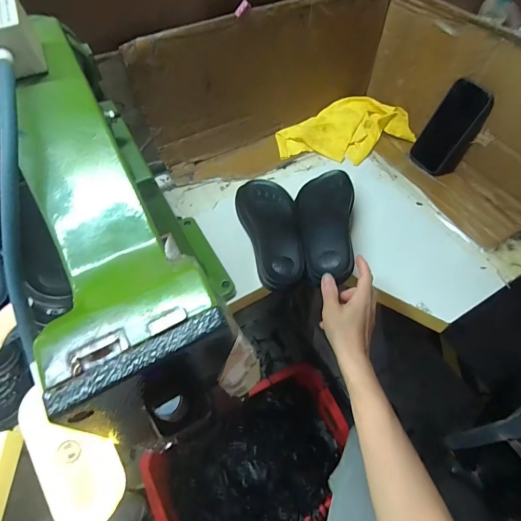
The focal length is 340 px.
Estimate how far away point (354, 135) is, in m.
0.714
